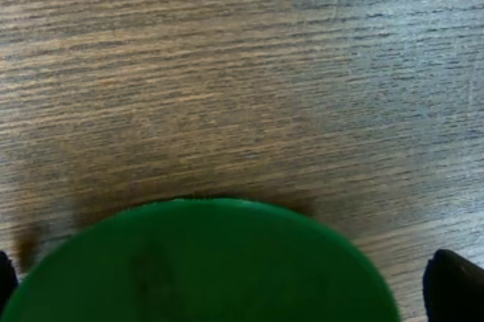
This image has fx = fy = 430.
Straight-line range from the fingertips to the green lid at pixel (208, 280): 0.4cm.
